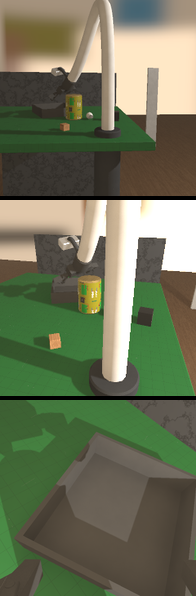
> From the camera, how far is the tray near (119, 521)? Use inches. A rough figure will do.
9
> Need to know the nearer one: point (170, 467) or point (56, 558).
point (56, 558)
> Checking: how far is point (62, 523) from my camera right now? Use inches. A rough figure will do.
8
